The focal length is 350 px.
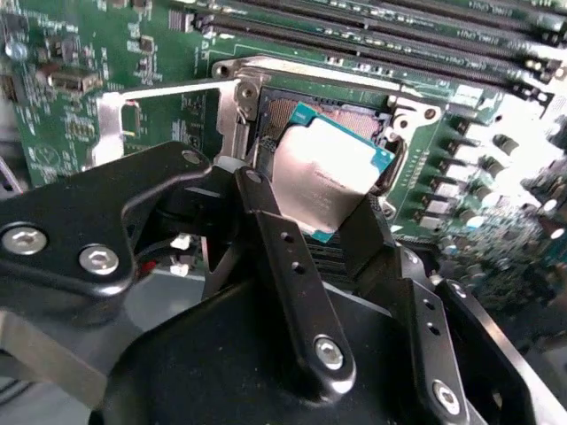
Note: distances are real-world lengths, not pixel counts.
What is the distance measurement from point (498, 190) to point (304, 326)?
6.23 inches

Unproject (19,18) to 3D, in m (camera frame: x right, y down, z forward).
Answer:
(-0.105, -0.077, 0.139)

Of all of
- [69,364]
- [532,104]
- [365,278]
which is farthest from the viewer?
[532,104]

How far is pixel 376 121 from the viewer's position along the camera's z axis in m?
0.157

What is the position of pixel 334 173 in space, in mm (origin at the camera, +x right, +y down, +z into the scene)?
(21, -16, 146)

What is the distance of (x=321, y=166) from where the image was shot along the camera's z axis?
0.472ft

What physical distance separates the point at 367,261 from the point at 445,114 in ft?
0.261

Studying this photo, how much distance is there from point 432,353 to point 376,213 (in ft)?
0.234

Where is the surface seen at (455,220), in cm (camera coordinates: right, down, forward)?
(9.4, 0.5, 19.0)

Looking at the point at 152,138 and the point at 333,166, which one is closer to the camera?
the point at 333,166

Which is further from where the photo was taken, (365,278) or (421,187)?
(421,187)

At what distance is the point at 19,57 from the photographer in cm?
14.6

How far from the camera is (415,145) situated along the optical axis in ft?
0.545

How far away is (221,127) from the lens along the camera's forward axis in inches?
5.88

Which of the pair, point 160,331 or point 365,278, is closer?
point 160,331

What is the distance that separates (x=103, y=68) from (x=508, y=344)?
18.1cm

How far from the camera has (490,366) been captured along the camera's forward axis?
0.309 feet

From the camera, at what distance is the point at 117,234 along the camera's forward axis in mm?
69

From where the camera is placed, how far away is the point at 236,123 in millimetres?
154

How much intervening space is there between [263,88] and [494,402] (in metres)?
0.134

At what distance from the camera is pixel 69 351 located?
56 mm

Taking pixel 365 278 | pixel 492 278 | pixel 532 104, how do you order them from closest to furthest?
pixel 365 278, pixel 532 104, pixel 492 278

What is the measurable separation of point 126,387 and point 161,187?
0.051 meters
